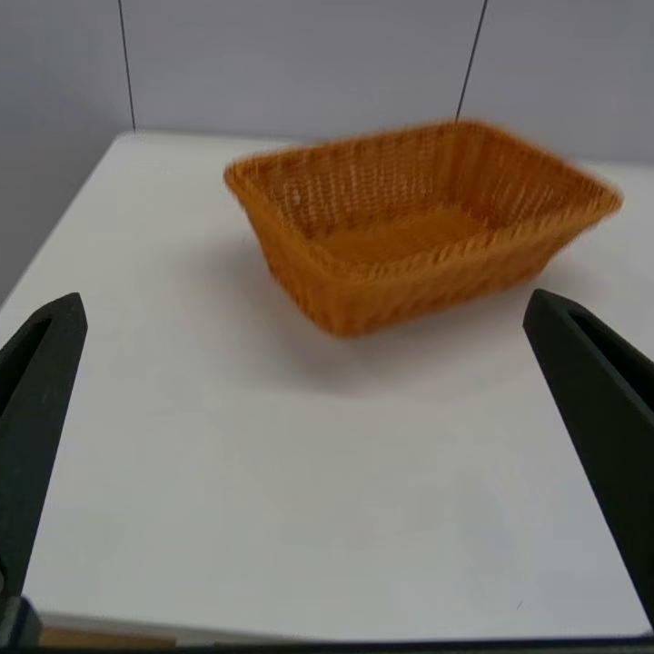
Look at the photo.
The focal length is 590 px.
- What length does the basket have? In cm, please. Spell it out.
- twenty-nine centimetres
